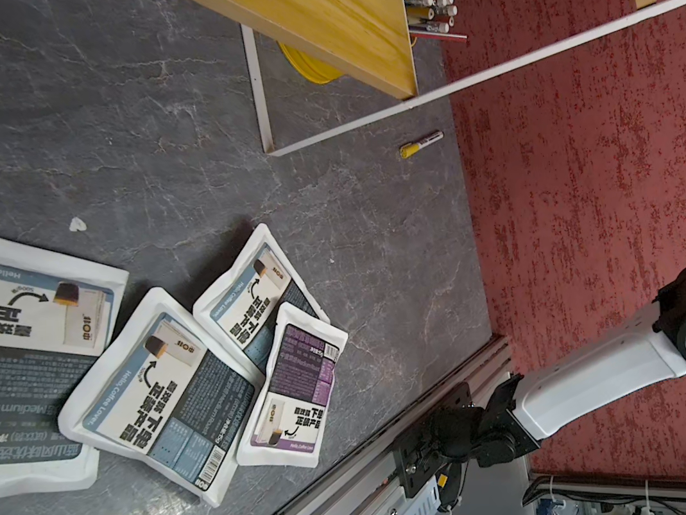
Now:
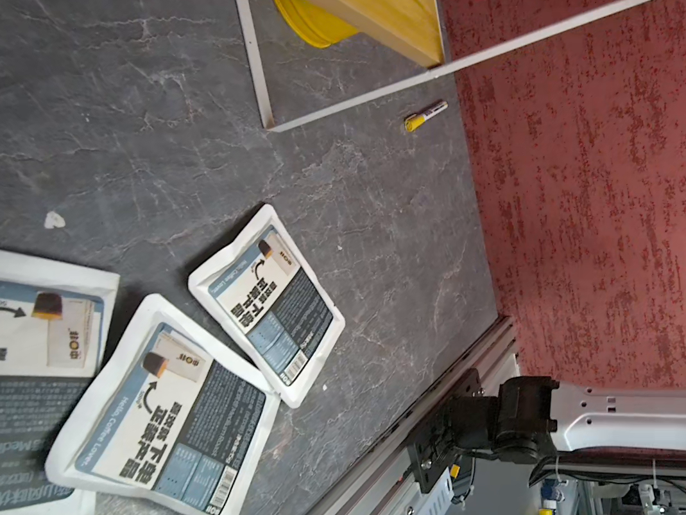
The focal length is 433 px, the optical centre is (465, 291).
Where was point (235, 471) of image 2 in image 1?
[224, 451]
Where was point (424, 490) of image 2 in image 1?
[409, 494]
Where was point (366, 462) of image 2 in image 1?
[351, 461]
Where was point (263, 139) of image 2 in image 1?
[263, 162]
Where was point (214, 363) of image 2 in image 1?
[208, 352]
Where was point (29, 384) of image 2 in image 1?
[48, 358]
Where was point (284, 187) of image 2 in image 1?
[281, 204]
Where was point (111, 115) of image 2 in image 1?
[131, 139]
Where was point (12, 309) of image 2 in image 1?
[38, 295]
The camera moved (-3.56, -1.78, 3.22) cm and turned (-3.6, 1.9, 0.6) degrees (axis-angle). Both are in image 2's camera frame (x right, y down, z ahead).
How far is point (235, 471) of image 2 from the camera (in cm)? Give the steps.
In image 1: (224, 451)
Lens distortion: small, but non-square pixels can throw off triangulation
Estimated depth ≈ 28.8 cm
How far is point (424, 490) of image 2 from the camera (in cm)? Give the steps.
In image 1: (409, 494)
Lens distortion: small, but non-square pixels can throw off triangulation
Estimated depth ≈ 49.3 cm
